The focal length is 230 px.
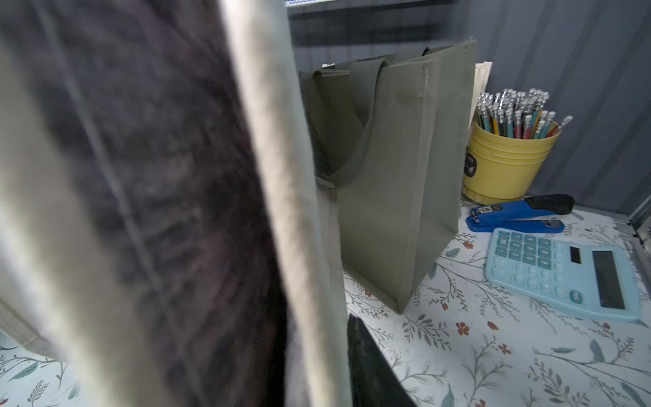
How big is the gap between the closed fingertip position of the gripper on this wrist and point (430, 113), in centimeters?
21.5

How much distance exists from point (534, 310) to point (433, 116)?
30.3 cm

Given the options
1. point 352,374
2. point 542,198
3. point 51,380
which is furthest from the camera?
point 542,198

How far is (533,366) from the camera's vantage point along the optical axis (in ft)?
0.89

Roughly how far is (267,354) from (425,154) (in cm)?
22.9

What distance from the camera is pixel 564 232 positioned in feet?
1.32

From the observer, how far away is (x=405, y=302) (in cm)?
32.8

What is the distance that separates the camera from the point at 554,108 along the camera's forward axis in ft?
1.32

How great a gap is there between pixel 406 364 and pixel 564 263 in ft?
0.92

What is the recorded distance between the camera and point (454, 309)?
12.93 inches

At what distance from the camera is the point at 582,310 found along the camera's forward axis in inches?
11.45

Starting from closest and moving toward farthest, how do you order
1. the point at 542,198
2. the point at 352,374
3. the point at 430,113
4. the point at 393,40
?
the point at 352,374
the point at 430,113
the point at 542,198
the point at 393,40

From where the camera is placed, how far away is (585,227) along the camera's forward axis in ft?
1.32

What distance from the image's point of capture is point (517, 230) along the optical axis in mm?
410

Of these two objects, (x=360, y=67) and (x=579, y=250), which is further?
(x=579, y=250)

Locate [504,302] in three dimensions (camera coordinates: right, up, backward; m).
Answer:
(0.271, -0.138, -0.327)

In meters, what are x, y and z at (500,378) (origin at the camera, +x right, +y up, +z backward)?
(0.216, -0.195, -0.266)

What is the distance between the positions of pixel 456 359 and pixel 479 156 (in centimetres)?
30.9

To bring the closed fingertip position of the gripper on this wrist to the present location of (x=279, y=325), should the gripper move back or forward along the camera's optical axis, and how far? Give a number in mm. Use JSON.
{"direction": "back", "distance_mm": 21}

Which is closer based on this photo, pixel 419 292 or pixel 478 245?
pixel 419 292

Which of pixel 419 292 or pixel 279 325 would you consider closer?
pixel 279 325

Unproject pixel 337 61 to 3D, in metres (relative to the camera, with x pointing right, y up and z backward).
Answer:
(0.052, 0.315, -0.556)

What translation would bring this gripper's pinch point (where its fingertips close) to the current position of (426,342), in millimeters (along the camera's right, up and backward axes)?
(147, -126, -207)

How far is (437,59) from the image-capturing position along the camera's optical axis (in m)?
0.20

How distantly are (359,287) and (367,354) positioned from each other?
317 mm

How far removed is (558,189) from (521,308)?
0.30 m

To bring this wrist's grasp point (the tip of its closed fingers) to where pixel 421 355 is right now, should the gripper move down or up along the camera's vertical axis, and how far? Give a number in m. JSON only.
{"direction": "down", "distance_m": 0.136}
